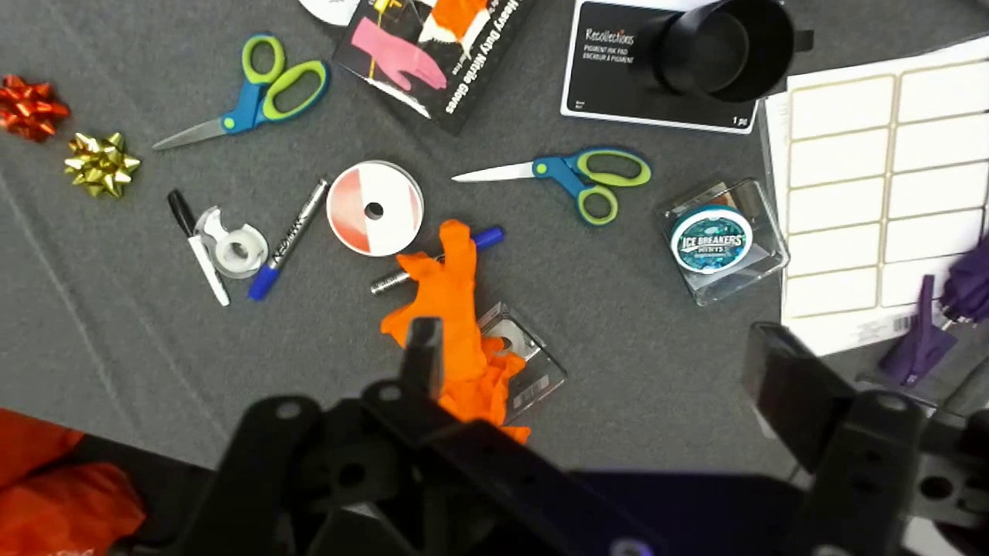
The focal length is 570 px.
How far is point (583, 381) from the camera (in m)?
0.693
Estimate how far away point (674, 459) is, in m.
0.735
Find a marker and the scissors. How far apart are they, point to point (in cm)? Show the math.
Marker: pixel (176, 201), depth ≈ 61.5 cm
Scissors: pixel (256, 110), depth ≈ 58.0 cm
Difference in the image plane ≈ 13.4 cm
Depth difference = 61.5 - 58.0 = 3.5 cm
Straight-line distance = √(difference in the image plane² + depth difference²) = √(13.4² + 3.5²) = 13.8 cm
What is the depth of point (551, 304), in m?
0.657
